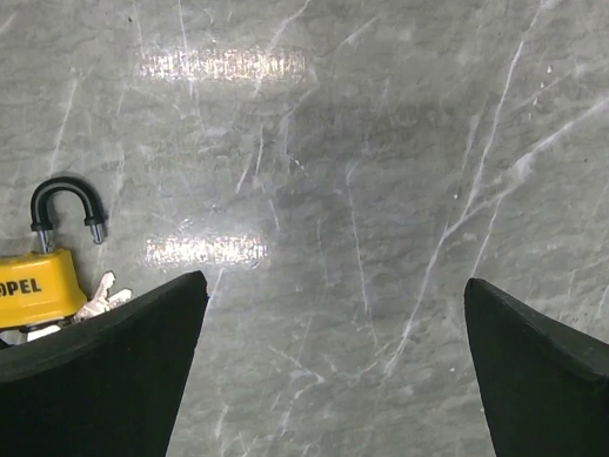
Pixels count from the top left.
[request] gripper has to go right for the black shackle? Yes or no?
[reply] no
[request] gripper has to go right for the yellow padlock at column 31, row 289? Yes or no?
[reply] no
